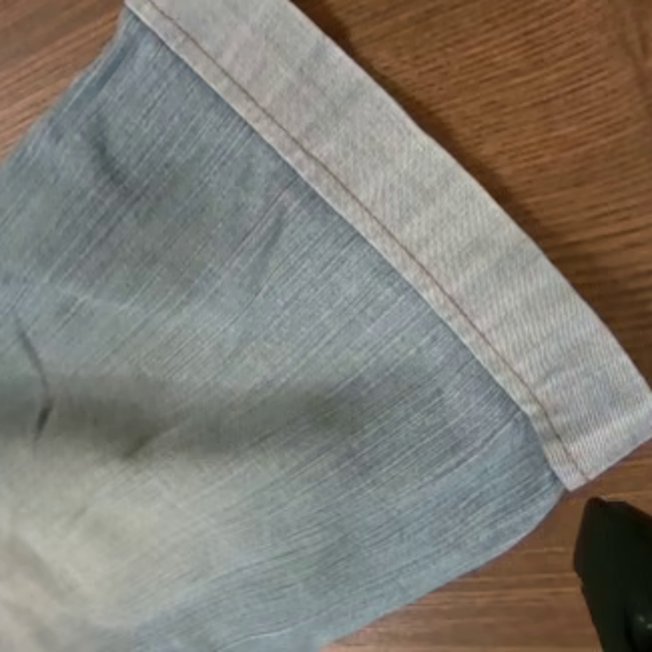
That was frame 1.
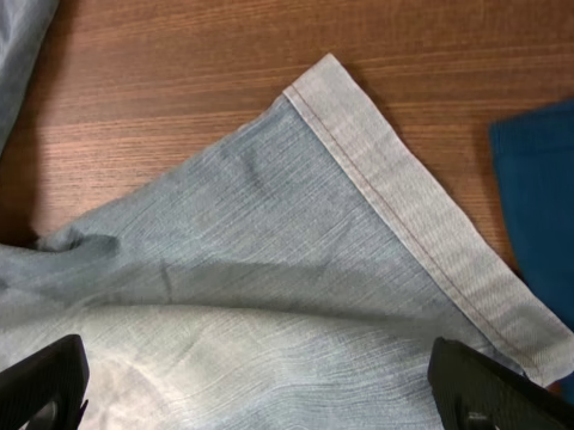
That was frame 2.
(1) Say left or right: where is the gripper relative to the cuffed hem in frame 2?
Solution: left
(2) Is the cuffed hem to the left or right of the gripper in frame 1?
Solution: left
